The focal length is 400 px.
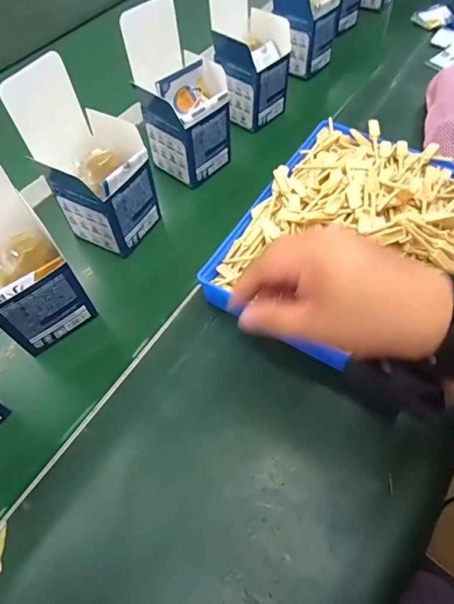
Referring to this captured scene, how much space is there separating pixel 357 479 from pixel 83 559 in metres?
0.244

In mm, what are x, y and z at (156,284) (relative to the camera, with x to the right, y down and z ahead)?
(-110, -27, 620)

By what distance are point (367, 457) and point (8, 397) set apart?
1.187ft

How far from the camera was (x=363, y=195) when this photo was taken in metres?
0.426

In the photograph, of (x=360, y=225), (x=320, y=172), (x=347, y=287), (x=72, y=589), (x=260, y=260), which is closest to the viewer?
(x=347, y=287)

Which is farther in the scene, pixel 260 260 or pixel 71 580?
pixel 71 580

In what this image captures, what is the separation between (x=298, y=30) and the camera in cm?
65.5

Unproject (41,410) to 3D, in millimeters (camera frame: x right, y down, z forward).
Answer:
(-204, 119, 437)

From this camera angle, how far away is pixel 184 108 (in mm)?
509

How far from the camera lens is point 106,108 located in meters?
0.629

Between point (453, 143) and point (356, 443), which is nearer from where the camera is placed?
point (356, 443)

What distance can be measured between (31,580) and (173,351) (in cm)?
21.8

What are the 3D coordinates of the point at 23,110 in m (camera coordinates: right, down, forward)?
(-0.191, -0.180, 0.381)

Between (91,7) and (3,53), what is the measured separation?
0.854ft

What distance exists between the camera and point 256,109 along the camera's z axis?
1.947 feet

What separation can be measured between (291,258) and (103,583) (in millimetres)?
306

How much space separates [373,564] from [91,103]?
0.681 m

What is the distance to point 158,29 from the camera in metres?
0.470

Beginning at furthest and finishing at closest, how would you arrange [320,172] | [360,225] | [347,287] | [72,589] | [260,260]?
[320,172], [360,225], [72,589], [260,260], [347,287]

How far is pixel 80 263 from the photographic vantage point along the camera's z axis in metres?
0.558

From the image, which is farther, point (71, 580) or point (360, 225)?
point (360, 225)

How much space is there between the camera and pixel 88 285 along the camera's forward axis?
56.6 centimetres

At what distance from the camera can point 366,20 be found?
87.1 cm
